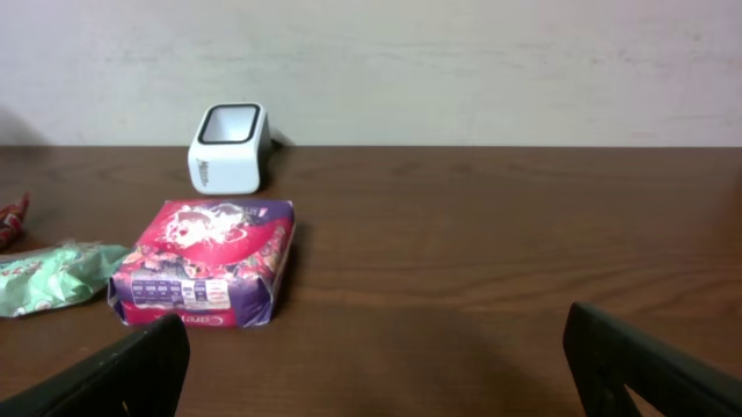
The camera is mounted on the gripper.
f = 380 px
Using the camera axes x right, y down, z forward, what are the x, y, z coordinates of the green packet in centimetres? [-25.8, 5.8, 30.5]
